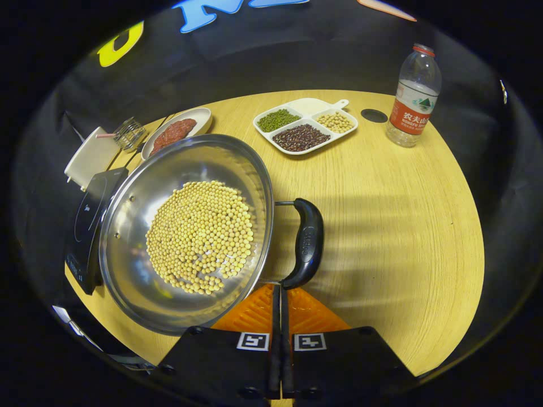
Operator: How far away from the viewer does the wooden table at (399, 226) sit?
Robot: 171 millimeters
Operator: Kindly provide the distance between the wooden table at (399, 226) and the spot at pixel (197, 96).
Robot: 641 millimeters
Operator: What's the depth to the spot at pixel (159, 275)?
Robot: 203 millimeters
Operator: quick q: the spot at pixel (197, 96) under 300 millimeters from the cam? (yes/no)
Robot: No
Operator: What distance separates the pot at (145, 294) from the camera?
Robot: 172 millimeters
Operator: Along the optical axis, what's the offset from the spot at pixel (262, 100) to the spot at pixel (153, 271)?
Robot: -189 millimeters
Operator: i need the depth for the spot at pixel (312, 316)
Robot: 84 millimeters
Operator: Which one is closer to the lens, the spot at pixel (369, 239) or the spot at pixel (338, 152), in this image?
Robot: The spot at pixel (369, 239)
